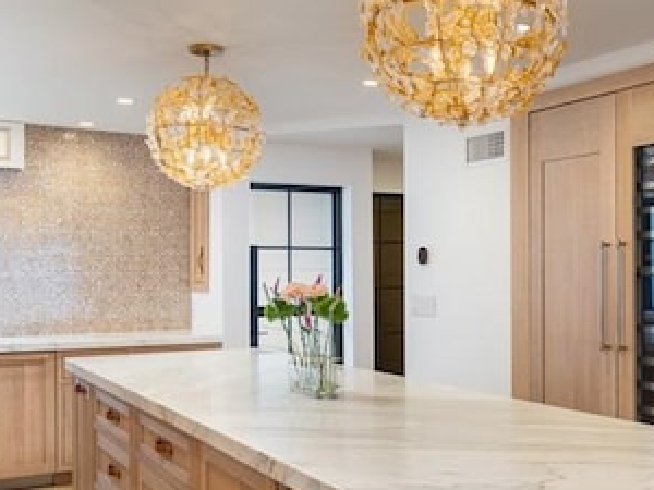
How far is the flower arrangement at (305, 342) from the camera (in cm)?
295.1
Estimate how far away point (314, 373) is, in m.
2.953
